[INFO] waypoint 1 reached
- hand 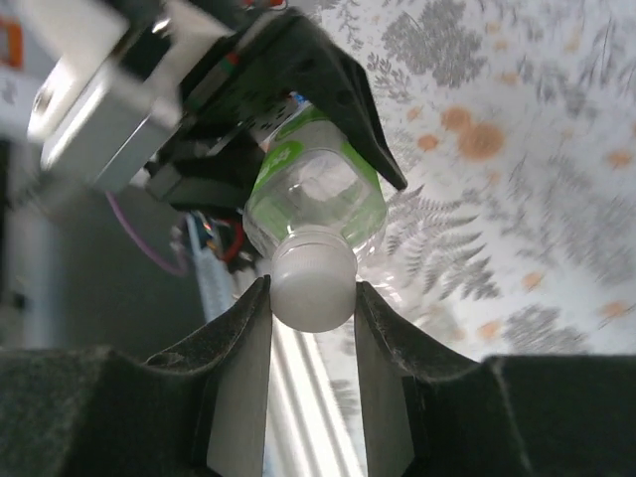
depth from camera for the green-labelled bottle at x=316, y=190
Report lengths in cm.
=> 17.2 cm
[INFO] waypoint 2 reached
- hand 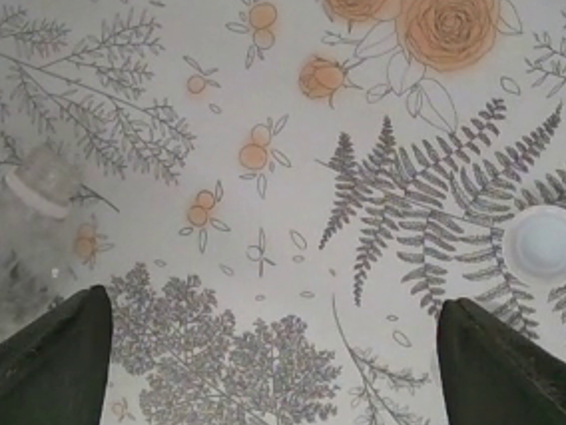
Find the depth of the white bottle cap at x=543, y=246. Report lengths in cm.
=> 29.6 cm
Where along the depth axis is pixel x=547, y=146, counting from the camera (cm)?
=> 30.1 cm
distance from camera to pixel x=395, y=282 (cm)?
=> 32.1 cm
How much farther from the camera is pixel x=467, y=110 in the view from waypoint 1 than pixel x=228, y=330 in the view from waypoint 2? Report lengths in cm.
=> 8.0 cm
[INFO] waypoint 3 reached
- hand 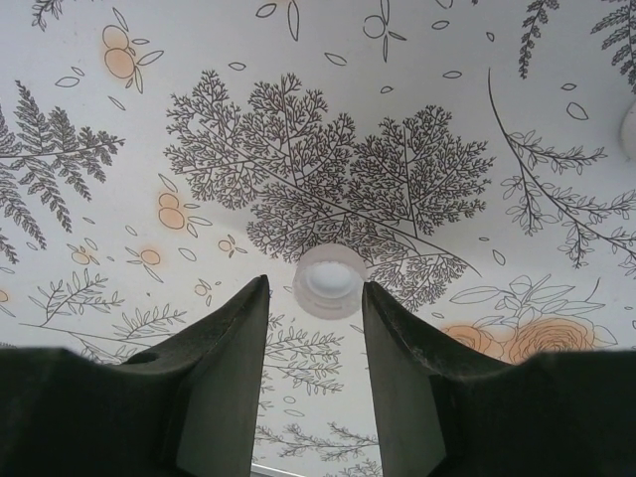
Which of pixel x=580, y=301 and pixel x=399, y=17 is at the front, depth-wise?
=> pixel x=399, y=17
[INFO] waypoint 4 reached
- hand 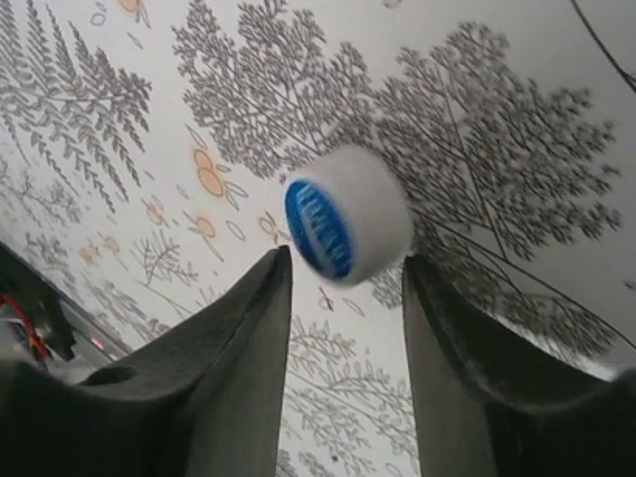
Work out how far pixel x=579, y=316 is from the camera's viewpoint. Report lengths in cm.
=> 12.4 cm
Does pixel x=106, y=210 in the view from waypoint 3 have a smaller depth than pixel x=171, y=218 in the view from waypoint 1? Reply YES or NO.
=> YES
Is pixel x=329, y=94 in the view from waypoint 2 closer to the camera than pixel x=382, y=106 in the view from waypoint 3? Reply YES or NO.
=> NO
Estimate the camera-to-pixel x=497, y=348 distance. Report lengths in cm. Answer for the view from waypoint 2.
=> 11.3 cm
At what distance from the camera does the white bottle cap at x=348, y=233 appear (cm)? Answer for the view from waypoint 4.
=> 13.2 cm
